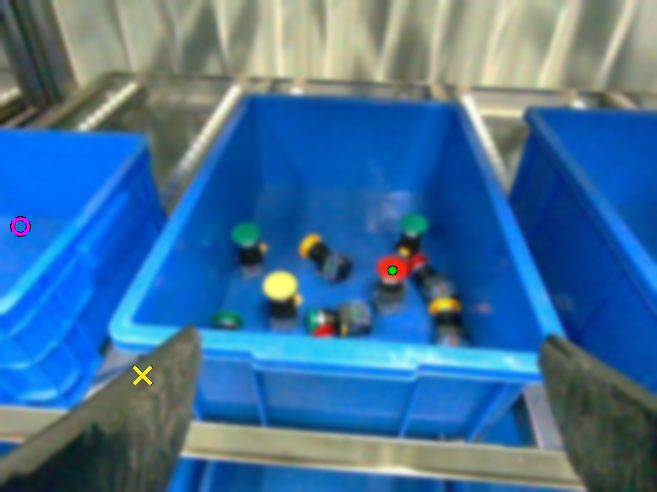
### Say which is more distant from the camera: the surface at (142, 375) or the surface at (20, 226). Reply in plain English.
The surface at (20, 226) lies farther out.

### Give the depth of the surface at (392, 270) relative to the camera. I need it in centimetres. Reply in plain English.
Roughly 51.6cm from the viewpoint.

